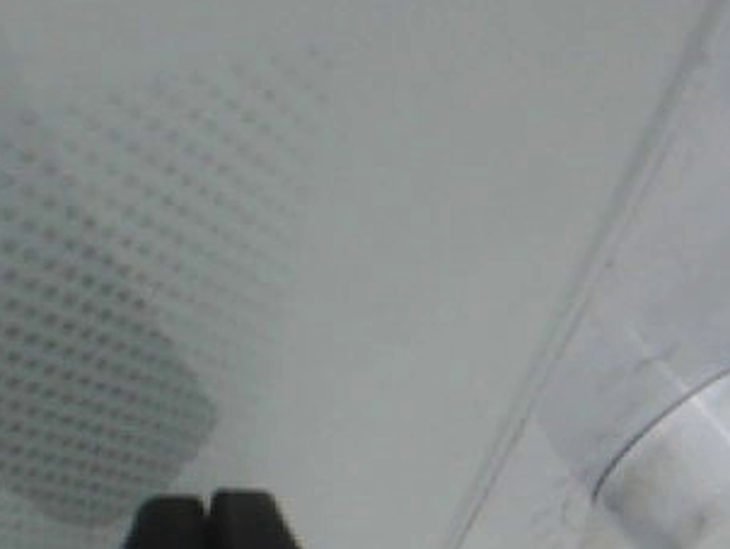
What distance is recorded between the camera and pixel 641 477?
184mm

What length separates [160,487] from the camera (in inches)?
5.05

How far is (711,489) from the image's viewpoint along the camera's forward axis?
17.7 centimetres

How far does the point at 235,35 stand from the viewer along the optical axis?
0.09 meters

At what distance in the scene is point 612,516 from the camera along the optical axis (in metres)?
0.20

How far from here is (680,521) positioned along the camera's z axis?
179 mm

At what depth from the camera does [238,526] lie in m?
0.11

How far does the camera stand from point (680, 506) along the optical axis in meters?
0.18

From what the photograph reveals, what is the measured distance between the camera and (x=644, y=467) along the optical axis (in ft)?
0.60
